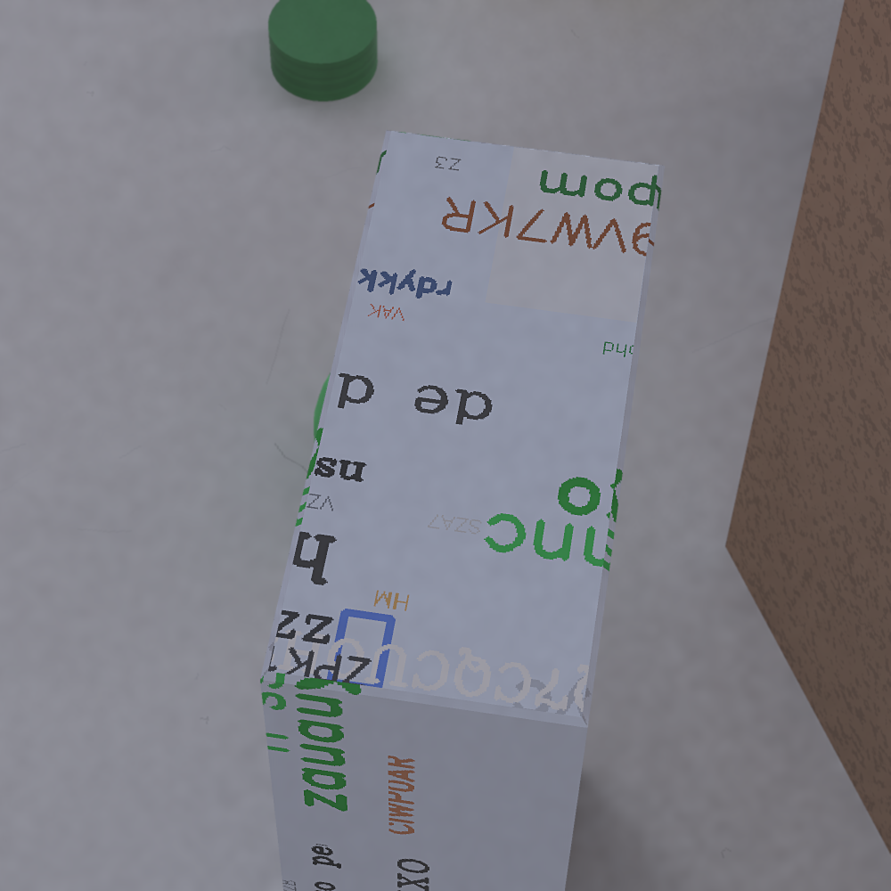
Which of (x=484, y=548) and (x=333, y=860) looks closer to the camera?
(x=484, y=548)

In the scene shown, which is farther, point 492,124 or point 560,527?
point 492,124

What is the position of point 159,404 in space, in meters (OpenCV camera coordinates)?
(-0.062, -0.009, 0.501)

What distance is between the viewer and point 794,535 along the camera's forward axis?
442mm

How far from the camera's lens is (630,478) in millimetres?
492

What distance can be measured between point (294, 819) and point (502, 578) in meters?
0.047

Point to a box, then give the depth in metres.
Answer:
(460, 523), 0.273 metres

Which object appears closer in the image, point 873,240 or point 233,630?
point 873,240

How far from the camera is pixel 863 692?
0.432 m

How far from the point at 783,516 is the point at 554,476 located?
0.175 metres

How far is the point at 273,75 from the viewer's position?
0.555m

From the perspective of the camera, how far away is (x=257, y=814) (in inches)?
17.60

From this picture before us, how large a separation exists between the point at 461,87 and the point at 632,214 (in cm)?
26.2

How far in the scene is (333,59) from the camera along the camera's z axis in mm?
541

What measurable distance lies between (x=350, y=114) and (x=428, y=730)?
30.6 cm

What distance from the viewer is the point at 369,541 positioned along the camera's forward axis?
271 mm

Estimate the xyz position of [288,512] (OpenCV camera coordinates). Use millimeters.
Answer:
(-33, 14, 486)

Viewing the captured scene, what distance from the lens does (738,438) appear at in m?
0.498
